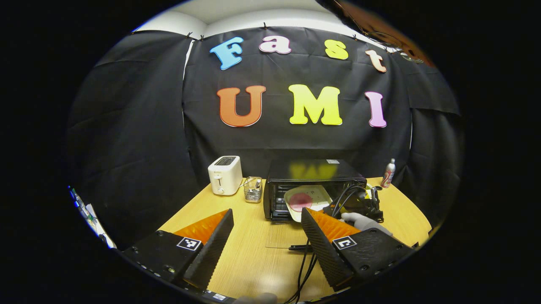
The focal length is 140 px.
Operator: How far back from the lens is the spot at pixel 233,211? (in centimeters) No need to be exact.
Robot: Around 46 centimeters.
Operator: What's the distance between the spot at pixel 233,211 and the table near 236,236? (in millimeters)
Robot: Around 136 millimeters.
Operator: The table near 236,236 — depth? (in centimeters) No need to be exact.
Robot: Around 33 centimeters.
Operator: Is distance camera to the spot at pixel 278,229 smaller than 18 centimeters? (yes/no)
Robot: No.
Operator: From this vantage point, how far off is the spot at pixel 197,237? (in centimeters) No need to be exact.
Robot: Around 7 centimeters.
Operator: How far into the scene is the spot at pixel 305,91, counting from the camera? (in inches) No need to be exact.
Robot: Around 27 inches.
